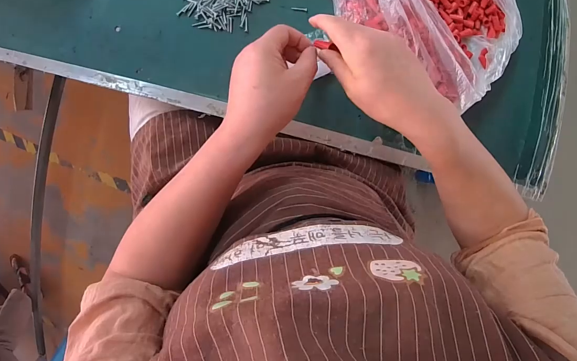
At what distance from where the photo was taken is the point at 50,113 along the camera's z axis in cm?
93.3

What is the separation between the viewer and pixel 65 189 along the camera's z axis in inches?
45.00

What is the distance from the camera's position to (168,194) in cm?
28.1

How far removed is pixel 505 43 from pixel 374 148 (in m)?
0.266

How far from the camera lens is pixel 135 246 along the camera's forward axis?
0.277 metres

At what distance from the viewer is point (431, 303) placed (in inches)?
7.66

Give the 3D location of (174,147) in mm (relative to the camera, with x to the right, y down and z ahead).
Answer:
(-154, -42, 418)

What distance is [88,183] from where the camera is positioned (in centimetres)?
116.4

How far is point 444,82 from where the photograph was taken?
383 millimetres

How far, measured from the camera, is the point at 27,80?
0.863 metres

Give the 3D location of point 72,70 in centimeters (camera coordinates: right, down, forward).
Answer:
(-31.5, -15.0, 37.5)

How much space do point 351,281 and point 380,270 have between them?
28 mm

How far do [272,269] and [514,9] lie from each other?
0.511 m

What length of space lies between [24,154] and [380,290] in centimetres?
148.1

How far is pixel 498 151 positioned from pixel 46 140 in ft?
4.510

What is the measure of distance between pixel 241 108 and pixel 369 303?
189 mm

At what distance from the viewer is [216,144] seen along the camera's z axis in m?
0.274

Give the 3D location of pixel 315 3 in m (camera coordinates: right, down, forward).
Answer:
(0.039, -0.235, 0.387)
